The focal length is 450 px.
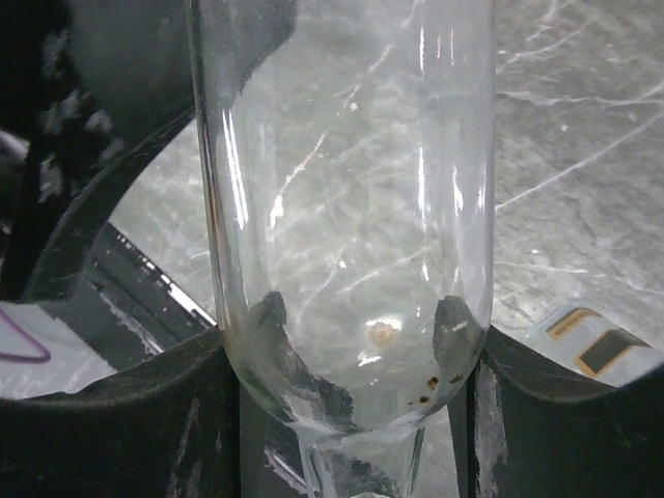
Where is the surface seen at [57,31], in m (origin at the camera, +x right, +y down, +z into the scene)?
(-0.082, -0.065, 0.143)

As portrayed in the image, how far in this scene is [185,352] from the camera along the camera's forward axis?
9.7cm

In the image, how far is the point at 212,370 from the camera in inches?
3.47

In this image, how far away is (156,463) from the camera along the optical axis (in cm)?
6.7

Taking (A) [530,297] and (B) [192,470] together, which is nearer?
(B) [192,470]

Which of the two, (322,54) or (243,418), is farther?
(243,418)

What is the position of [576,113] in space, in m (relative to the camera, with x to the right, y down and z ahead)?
(0.207, -0.115, 0.359)

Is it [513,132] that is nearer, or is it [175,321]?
[513,132]

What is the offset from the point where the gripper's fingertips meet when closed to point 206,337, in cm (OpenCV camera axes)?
(-3.9, 0.2, -4.4)

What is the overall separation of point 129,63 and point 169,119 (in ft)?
0.069

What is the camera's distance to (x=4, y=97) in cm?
13.6

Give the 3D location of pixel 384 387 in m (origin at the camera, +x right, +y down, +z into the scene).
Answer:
(0.010, 0.025, 0.081)

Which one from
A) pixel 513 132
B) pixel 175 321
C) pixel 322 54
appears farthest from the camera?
pixel 175 321

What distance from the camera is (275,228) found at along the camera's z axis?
76 mm

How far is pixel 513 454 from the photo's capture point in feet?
0.212

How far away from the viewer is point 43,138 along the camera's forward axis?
143 mm

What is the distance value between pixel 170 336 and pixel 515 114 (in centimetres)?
39.8

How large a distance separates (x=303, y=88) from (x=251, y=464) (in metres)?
0.087

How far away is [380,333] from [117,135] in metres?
0.105

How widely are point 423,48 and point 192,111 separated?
89 millimetres

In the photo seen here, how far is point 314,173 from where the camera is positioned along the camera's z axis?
0.073m

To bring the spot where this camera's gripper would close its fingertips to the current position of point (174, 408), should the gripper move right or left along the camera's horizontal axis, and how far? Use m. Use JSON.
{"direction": "left", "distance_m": 0.034}

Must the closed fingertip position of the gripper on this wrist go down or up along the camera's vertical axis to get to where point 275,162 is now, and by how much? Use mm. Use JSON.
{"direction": "up", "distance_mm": 32}

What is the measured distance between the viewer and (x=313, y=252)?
7.6 centimetres

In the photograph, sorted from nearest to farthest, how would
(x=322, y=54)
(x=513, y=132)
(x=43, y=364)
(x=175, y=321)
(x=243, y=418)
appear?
1. (x=322, y=54)
2. (x=243, y=418)
3. (x=513, y=132)
4. (x=175, y=321)
5. (x=43, y=364)

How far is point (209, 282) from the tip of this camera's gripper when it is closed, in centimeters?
34.5

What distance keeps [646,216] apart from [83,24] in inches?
15.61
